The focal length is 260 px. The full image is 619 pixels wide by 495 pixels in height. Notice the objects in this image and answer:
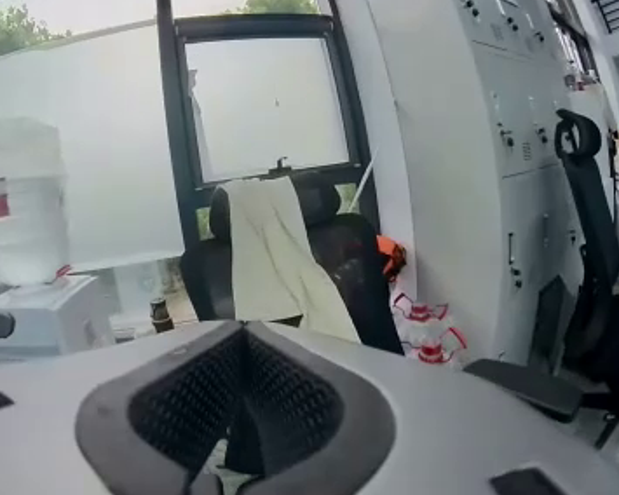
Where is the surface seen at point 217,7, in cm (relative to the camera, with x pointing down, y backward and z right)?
(-128.0, -98.4, -44.4)

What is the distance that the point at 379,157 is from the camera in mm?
1286

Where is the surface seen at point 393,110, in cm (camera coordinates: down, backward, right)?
(-59.5, -109.0, 40.1)

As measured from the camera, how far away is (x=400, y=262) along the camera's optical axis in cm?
121.9

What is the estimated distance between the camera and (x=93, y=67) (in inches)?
31.95

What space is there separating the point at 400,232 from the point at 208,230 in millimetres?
912

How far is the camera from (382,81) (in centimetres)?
107.7

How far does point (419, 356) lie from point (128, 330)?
49.66 inches

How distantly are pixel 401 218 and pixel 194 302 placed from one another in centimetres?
100.3

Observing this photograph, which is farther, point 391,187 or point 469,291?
point 391,187

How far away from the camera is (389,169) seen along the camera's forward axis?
124.1 cm

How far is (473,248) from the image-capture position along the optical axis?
0.924 metres

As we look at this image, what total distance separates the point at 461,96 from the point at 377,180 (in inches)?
24.43

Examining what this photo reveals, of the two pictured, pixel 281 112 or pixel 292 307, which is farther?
pixel 281 112

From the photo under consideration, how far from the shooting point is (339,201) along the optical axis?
0.725 m

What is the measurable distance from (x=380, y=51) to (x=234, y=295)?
1195 millimetres

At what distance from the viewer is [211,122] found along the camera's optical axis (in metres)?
1.086

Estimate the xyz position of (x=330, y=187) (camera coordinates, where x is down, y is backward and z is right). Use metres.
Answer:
(-0.163, -0.720, 0.061)

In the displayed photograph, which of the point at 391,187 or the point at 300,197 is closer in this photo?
the point at 300,197

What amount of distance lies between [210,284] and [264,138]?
2.813ft

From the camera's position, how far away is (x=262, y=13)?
3.449 feet
